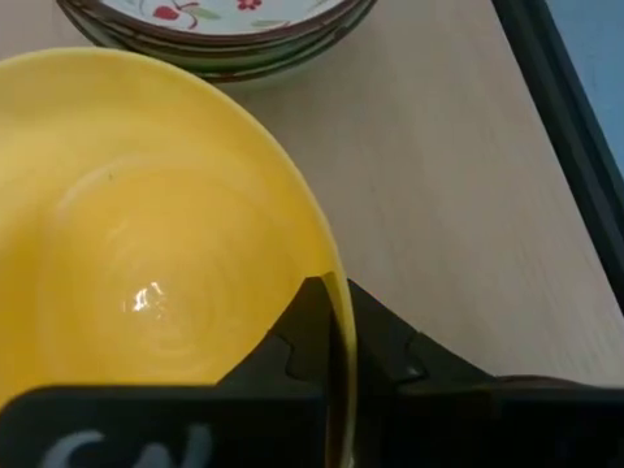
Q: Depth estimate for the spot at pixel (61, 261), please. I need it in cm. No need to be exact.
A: 13
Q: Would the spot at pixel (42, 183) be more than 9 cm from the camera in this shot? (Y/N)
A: Y.
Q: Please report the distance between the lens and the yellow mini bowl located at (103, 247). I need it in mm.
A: 129
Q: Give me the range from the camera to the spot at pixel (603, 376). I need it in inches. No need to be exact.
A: 8
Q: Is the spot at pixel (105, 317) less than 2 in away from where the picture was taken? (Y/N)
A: N.
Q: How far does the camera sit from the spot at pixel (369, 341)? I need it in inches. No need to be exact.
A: 3
